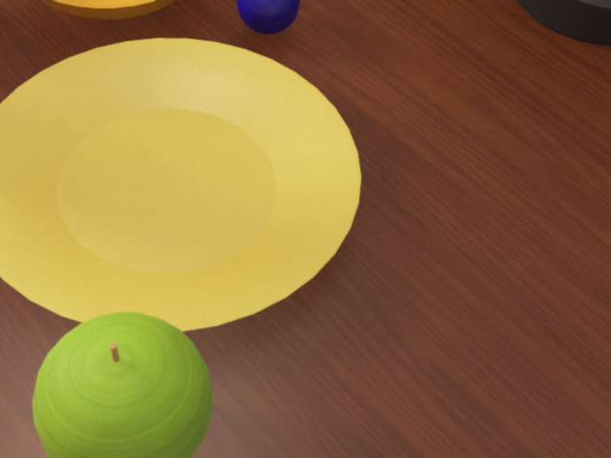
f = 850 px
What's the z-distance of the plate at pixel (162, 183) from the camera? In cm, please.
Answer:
45.5 cm
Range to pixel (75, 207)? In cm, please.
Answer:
44.0 cm
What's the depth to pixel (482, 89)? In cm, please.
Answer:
52.7 cm
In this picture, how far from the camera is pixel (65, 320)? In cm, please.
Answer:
40.2 cm
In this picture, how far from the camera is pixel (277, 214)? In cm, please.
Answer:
44.5 cm
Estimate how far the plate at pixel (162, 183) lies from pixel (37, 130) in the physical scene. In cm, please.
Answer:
7.6 cm
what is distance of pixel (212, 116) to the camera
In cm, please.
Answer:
48.9 cm
